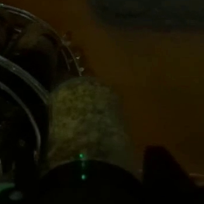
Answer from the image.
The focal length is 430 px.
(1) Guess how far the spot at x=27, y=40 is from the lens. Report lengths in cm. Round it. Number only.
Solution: 36
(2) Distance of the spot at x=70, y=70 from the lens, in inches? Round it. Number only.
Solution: 16
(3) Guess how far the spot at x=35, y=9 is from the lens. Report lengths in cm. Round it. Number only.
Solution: 42
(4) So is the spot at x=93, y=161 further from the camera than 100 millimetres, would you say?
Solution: Yes.
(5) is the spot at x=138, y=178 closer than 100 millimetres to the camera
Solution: No.
